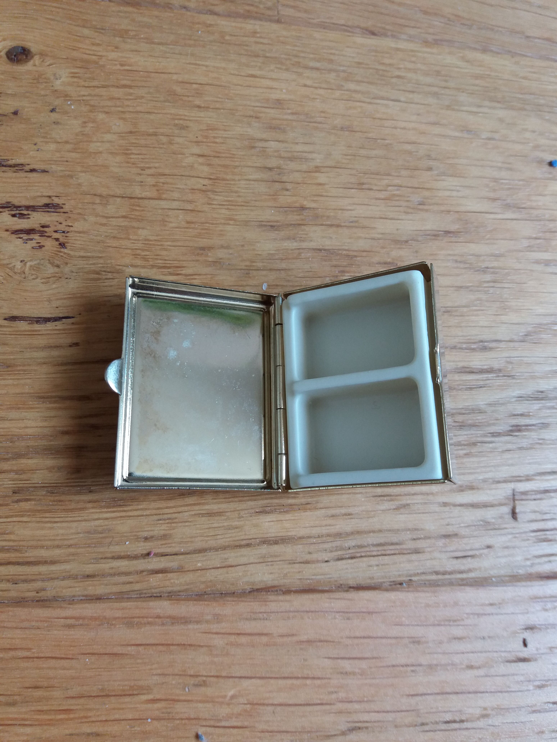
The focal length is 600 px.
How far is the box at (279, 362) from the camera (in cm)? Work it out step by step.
Edges: (104, 380), (442, 365)
Physical size: about 8.0 cm
Size in the image = sqrt((442 - 104)^2 + (380 - 365)^2) = 338 px
Distance from the camera = focal length * physical size / size in the image = 600 * 8.0 / 338 = 14.2 cm
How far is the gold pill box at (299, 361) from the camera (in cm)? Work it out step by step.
Edges: (108, 386), (442, 369)
Physical size: about 7.9 cm
Size in the image = sqrt((442 - 108)^2 + (386 - 369)^2) = 334 px
Distance from the camera = focal length * physical size / size in the image = 600 * 7.9 / 334 = 14.2 cm
